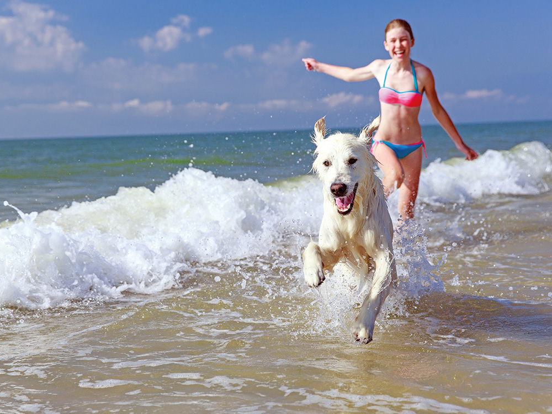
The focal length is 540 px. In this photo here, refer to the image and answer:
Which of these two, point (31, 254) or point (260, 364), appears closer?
point (260, 364)

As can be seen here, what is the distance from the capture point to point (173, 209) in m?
8.69

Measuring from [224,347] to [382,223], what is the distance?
4.70 feet

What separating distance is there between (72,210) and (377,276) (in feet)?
20.0

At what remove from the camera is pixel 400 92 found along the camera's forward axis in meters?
5.63

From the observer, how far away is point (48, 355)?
3.56 meters

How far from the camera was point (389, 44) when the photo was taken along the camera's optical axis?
222 inches

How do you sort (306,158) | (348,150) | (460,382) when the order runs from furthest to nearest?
(306,158) > (348,150) > (460,382)

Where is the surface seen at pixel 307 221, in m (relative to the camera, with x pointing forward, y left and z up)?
(8.83, -0.52, -0.23)

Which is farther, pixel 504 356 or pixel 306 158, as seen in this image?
pixel 306 158

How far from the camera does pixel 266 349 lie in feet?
11.9

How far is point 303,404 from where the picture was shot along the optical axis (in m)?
2.83

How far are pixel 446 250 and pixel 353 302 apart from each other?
315 centimetres

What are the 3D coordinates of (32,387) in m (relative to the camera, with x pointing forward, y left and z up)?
(3.07, 1.40, -1.04)

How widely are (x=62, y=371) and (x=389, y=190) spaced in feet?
11.6

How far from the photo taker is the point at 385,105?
573cm

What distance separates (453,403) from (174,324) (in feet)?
7.30

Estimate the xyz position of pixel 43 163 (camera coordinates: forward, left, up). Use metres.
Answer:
(22.86, 9.96, 1.88)

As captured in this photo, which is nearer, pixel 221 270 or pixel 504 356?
pixel 504 356

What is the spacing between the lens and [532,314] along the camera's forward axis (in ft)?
14.3

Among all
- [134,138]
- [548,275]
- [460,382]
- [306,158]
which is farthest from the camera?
[134,138]

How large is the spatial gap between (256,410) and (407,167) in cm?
367

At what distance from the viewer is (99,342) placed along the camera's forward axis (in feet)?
12.6
